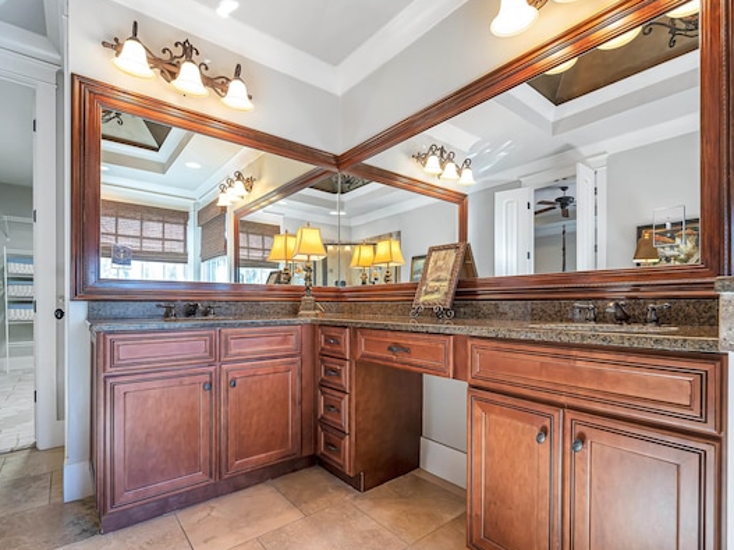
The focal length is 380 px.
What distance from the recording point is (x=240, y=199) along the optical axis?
2.63 metres

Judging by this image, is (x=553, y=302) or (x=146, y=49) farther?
(x=146, y=49)

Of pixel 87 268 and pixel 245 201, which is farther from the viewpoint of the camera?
pixel 245 201

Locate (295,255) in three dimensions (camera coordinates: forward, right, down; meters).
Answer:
(2.83, -0.51, -0.14)

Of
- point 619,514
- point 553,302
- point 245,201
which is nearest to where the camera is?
point 619,514

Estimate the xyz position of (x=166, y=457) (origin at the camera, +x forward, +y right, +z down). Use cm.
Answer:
(184, -94, 86)

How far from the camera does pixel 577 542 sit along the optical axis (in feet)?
3.55

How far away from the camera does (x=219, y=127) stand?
8.17 feet

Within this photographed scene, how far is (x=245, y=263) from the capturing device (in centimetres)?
265

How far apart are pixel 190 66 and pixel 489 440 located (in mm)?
2428

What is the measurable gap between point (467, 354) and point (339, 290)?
5.49 ft

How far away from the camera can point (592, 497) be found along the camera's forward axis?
106cm

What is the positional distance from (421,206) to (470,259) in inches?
21.0

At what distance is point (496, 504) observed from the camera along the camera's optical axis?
1315 mm

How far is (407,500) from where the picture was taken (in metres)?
1.96

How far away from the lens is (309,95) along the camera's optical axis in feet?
9.47

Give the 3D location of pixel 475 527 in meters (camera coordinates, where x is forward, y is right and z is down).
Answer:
(1.38, 0.40, 0.93)

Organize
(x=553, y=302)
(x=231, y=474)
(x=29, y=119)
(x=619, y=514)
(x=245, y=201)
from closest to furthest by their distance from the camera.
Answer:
1. (x=619, y=514)
2. (x=553, y=302)
3. (x=231, y=474)
4. (x=245, y=201)
5. (x=29, y=119)

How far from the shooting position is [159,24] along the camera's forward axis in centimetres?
228

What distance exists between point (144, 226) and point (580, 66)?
93.2 inches

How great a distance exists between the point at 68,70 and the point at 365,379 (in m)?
2.19

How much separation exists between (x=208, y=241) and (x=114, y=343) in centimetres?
91

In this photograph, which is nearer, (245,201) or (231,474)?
(231,474)
